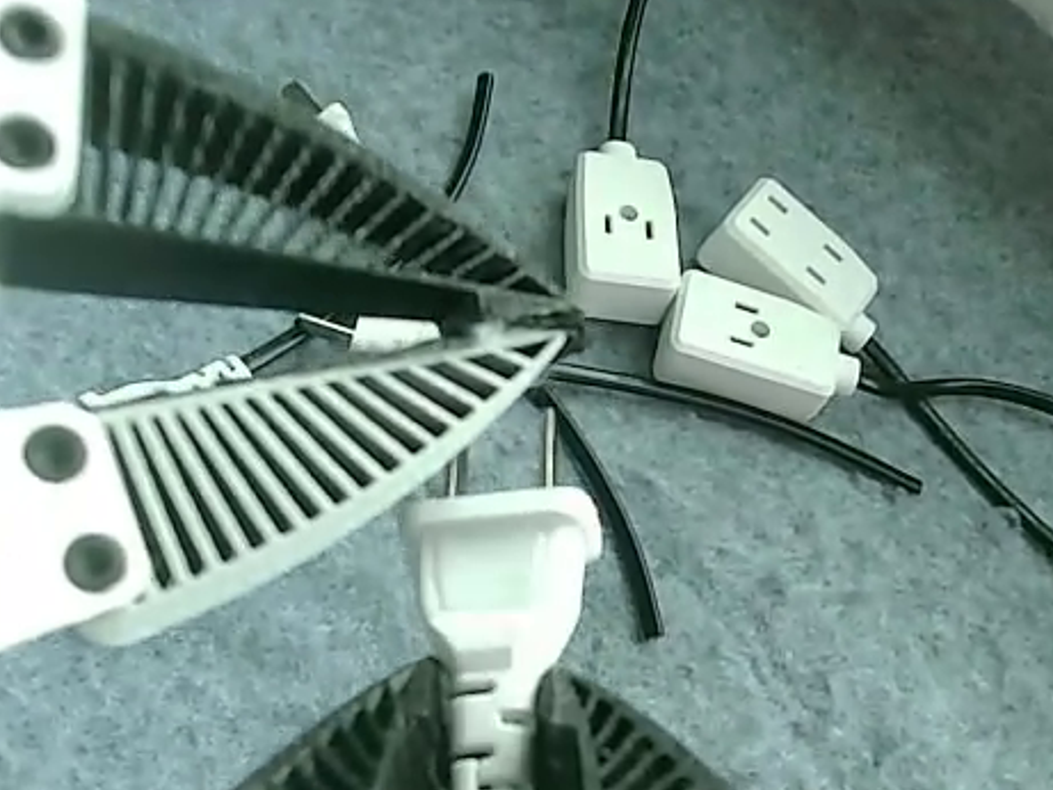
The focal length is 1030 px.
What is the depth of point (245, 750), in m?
0.223
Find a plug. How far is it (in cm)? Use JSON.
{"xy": [770, 245], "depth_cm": 29.6}
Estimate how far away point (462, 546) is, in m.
0.119
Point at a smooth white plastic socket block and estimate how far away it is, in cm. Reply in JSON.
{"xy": [624, 256], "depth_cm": 28.3}
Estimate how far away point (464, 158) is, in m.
0.303
